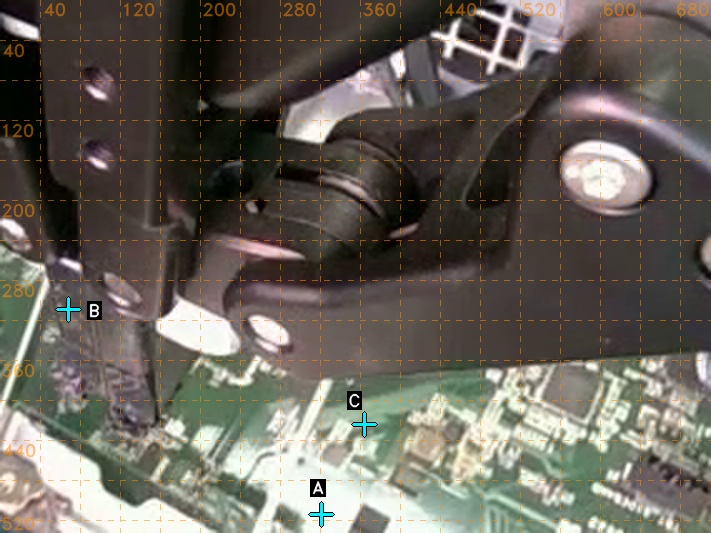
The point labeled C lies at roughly twenty-three centimetres from the camera.
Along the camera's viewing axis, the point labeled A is twenty-one centimetres out.
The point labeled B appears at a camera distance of fourteen centimetres.
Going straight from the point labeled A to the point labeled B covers nine centimetres.
